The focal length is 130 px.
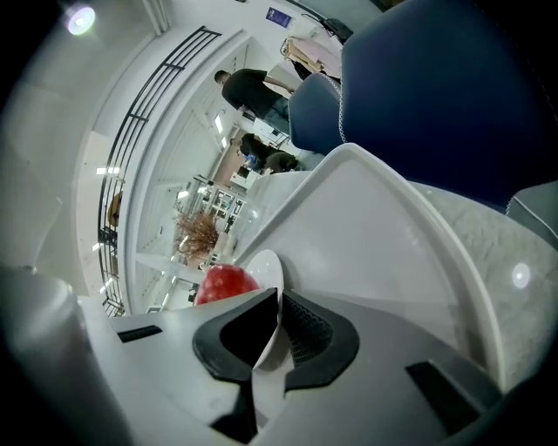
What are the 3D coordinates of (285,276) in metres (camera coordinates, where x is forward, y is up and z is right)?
(0.150, -0.060, 0.006)

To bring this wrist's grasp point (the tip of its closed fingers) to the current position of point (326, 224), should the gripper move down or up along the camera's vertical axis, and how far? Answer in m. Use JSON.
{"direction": "up", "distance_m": 0.055}

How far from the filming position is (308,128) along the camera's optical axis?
0.48m

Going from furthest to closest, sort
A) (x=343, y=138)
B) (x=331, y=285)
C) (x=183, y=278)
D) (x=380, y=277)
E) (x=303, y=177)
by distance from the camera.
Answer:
1. (x=183, y=278)
2. (x=343, y=138)
3. (x=303, y=177)
4. (x=331, y=285)
5. (x=380, y=277)

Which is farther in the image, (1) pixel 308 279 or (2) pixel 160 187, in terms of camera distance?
(2) pixel 160 187

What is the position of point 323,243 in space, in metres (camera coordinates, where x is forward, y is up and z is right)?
(0.121, -0.017, 0.041)

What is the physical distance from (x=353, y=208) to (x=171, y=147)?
135.61 inches

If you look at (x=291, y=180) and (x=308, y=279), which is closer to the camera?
(x=308, y=279)

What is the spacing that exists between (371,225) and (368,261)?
0.087 feet

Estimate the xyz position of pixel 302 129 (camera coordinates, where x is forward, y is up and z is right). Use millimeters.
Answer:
(519, 442, 101)

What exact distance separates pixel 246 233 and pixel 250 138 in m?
2.75

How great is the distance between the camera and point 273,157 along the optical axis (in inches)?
88.27

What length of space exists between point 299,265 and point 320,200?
0.248ft

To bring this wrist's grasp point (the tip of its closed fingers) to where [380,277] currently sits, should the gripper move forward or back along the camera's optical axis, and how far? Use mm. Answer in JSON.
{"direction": "back", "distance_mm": 39}

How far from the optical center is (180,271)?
2.37 m

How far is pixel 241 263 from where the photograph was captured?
30.0 cm

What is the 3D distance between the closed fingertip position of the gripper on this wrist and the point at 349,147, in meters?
0.15

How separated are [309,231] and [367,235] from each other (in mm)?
66

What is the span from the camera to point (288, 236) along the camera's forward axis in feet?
0.58

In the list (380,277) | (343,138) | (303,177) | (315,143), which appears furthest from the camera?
(315,143)

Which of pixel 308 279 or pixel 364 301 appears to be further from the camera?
pixel 308 279

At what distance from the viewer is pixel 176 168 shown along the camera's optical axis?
9.353ft

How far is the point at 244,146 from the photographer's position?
254.2 centimetres

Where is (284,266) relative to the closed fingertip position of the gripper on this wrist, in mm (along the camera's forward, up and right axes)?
(54, 3, 13)

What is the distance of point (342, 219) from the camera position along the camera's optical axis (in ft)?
0.36

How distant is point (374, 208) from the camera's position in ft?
0.28

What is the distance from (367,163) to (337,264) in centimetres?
9.2
